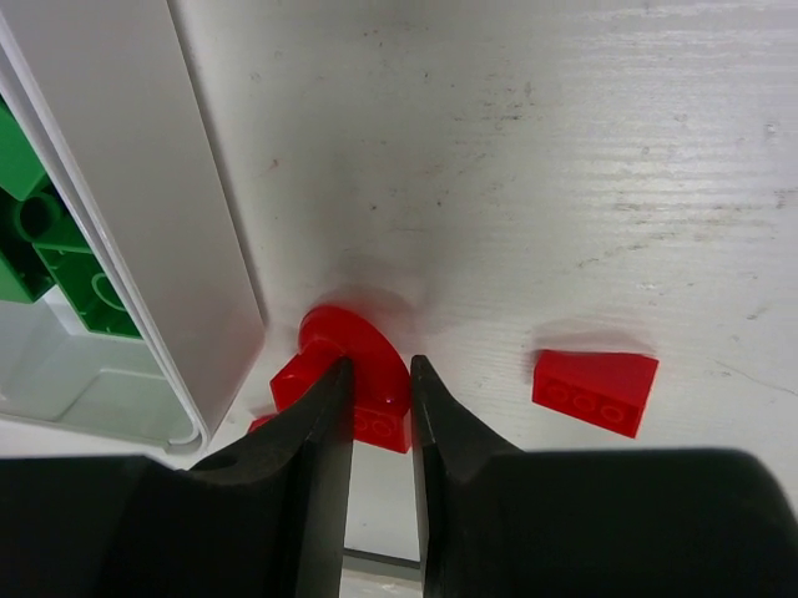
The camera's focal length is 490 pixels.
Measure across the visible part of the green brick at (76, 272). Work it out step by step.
Actual size ~ 3.3 cm
Opposite edges: (51, 229), (113, 334)
Apparent size = sqrt((113 - 51)**2 + (334 - 229)**2) = 122 px
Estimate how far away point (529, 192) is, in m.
0.120
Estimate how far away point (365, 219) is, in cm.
13.5
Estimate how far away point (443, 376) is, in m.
0.171
